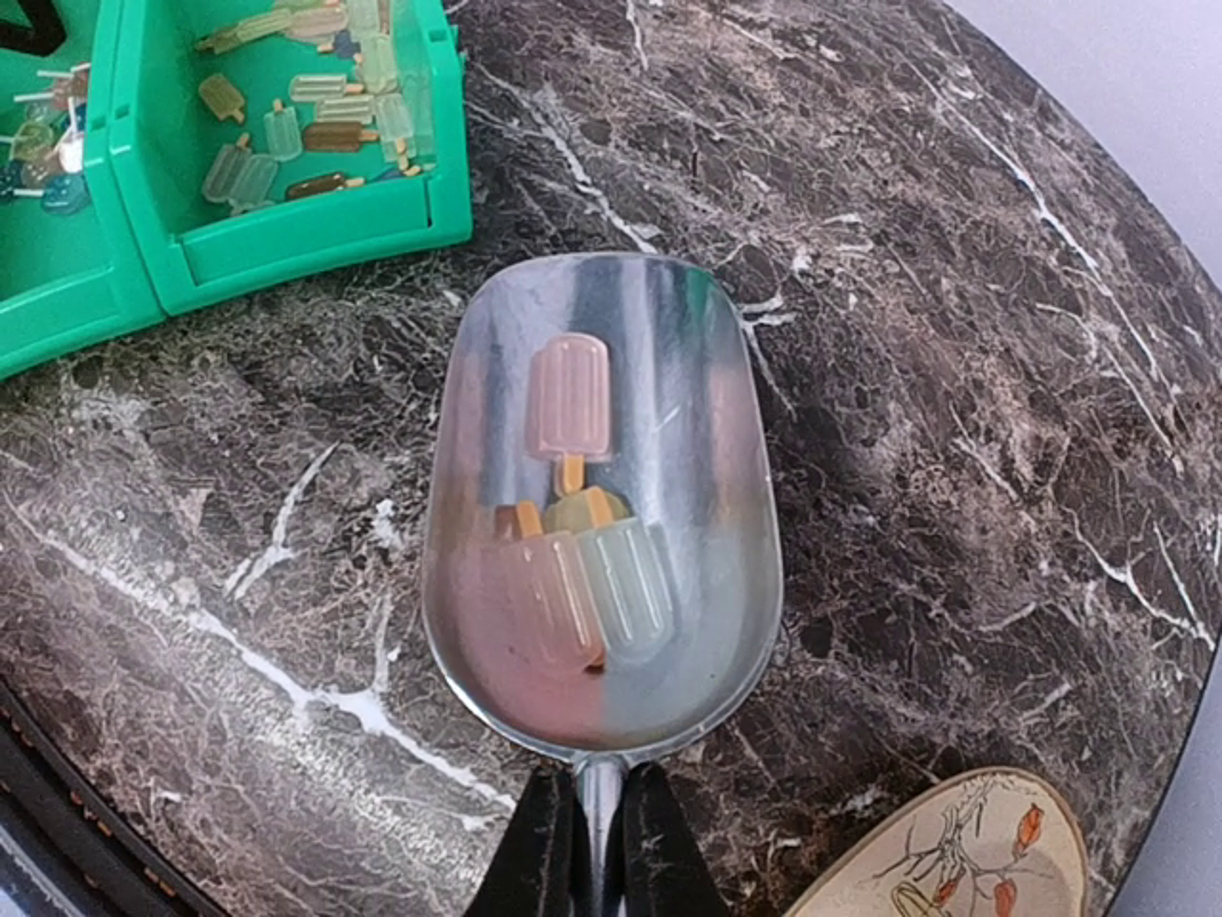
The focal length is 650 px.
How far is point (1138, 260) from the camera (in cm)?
34.5
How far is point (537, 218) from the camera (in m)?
0.271
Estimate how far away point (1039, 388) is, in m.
0.298
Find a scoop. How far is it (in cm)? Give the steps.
Location: (697, 535)
Edges: (424, 584), (781, 584)
Size in the image = 781 - 424 = 357 px
Real size: about 5.7 cm
Depth = focal length * real size / size in the image = 650 * 5.7 / 357 = 10.4 cm
